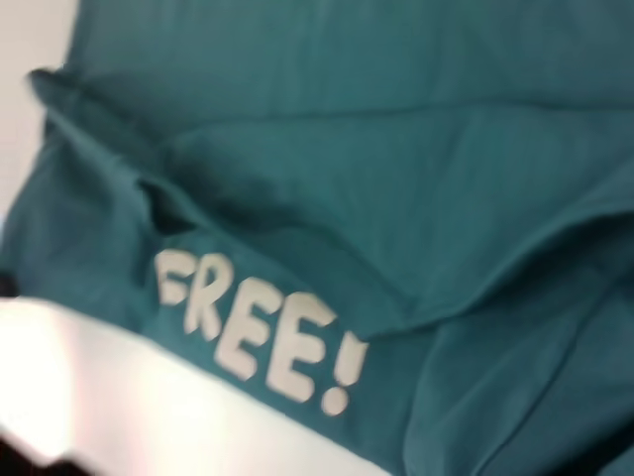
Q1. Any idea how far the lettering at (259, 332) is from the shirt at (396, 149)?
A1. 13.0 cm

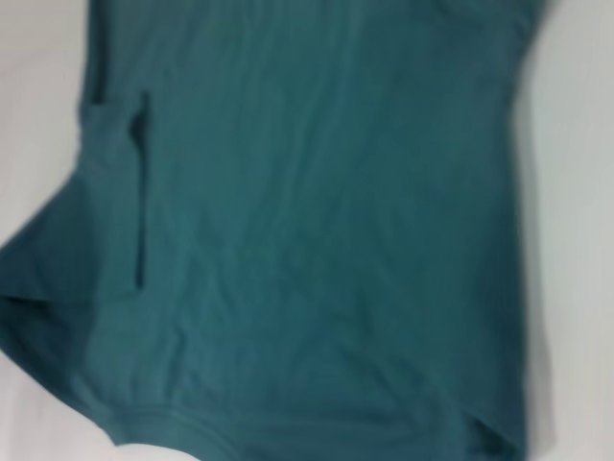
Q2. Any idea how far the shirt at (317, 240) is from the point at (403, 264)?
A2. 6.6 cm

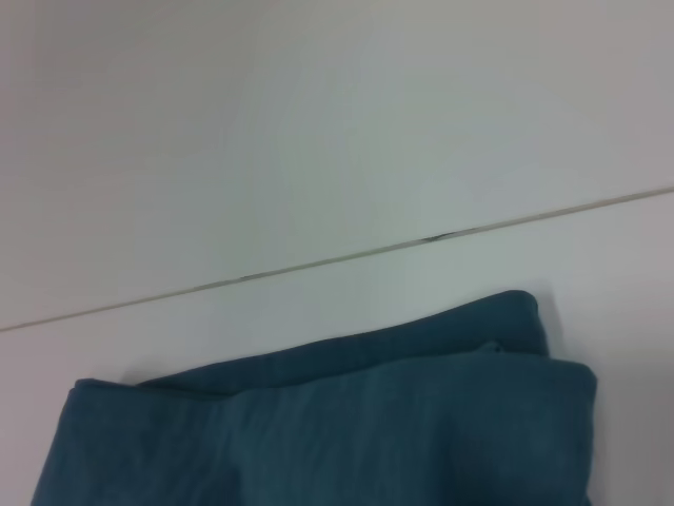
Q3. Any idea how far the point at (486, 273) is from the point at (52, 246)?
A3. 32.3 cm

